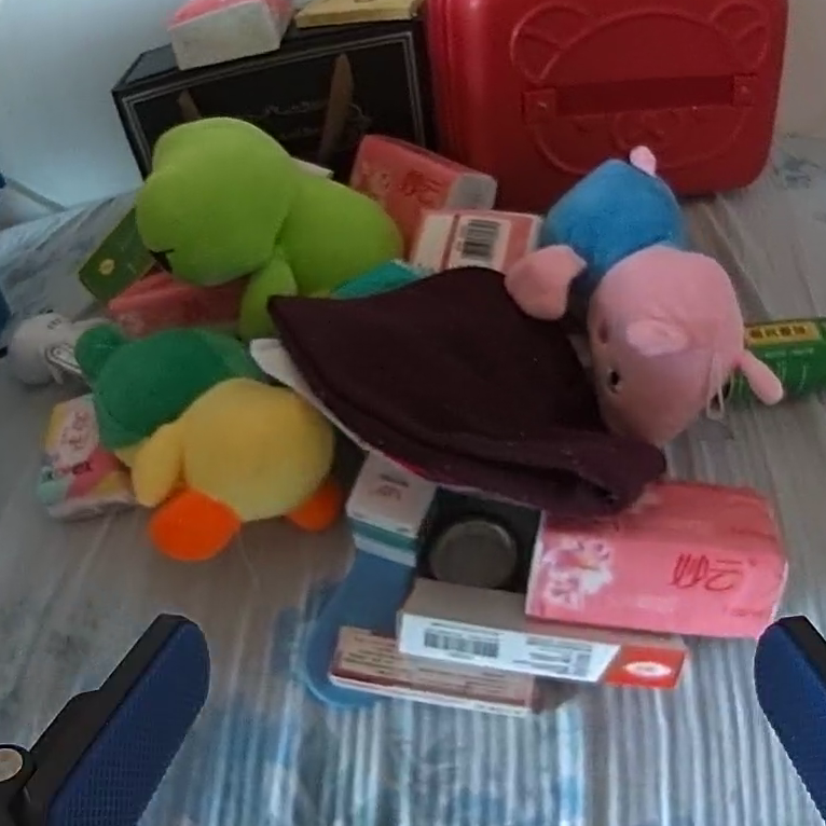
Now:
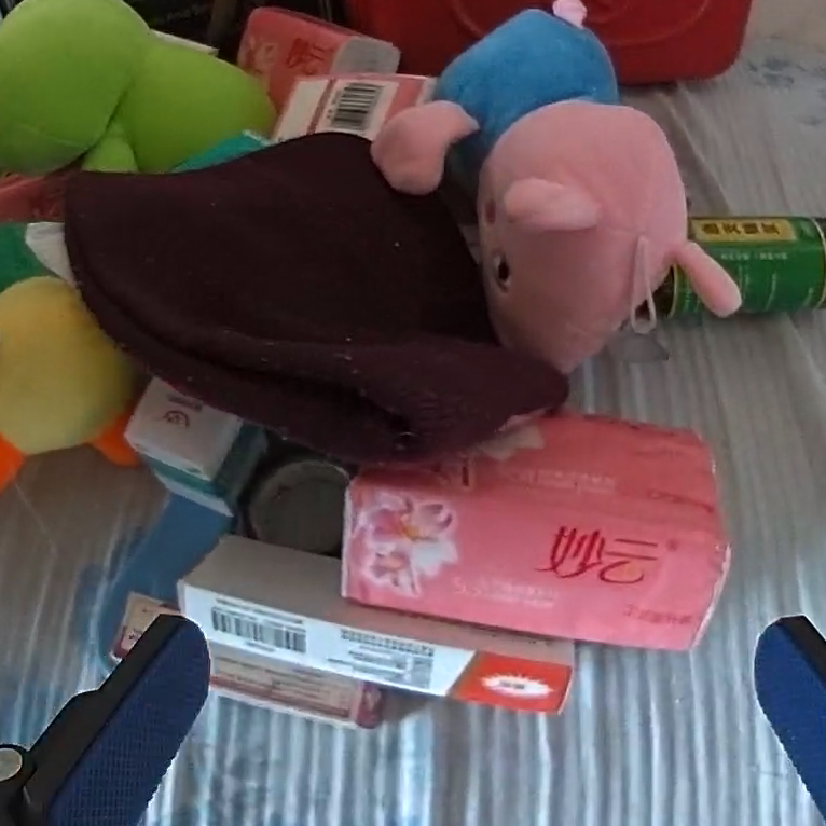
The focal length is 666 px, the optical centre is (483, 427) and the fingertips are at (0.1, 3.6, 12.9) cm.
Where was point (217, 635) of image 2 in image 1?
[425, 650]
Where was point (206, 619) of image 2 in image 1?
[419, 639]
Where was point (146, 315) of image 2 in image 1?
[388, 417]
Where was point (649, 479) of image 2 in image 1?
[732, 521]
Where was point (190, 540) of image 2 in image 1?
[378, 584]
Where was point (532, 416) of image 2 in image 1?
[650, 484]
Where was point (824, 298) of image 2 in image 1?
out of view
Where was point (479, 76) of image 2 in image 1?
[583, 221]
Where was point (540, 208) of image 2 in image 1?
[643, 335]
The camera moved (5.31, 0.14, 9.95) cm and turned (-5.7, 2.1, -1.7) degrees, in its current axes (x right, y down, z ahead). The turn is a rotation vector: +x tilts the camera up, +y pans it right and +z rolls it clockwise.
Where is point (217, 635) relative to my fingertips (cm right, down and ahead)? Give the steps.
In image 1: (425, 650)
Lens distortion: too large to triangulate
Estimated depth ~ 21.6 cm
Right of the camera ~ -9.5 cm
Down from the camera ~ 7.4 cm
From the fingertips = (right, down, depth) - fingertips = (-9.5, 7.4, 21.6) - (0.1, 3.6, 12.9) = (-9.6, 3.8, 8.7) cm
Would closing now pinch that exact spot? no
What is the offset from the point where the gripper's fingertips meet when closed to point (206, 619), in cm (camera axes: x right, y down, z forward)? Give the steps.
In image 1: (419, 639)
Lens distortion: too large to triangulate
Estimated depth ~ 21.3 cm
Right of the camera ~ -9.8 cm
Down from the camera ~ 6.8 cm
From the fingertips = (right, down, depth) - fingertips = (-9.8, 6.8, 21.3) - (0.1, 3.6, 12.9) = (-9.9, 3.2, 8.4) cm
Would closing now pinch that exact spot? no
